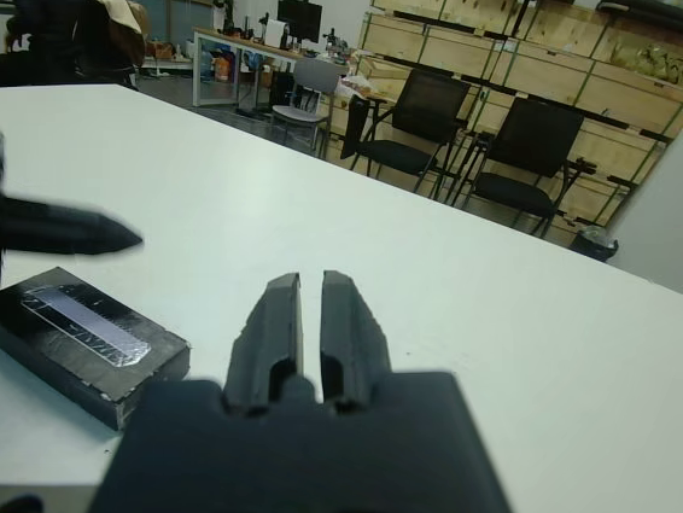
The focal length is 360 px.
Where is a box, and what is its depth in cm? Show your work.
Location: (97, 350)
Opposite edges: (51, 386), (111, 298)
Span in the image = √((111 - 51)² + (386 - 298)²) = 107 px
True span ≈ 6.1 cm
Depth = focal length × true span / span in the image = 360 × 6.1 / 107 = 20.5 cm
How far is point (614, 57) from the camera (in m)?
2.139
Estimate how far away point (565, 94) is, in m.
2.157
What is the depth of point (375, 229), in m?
0.475
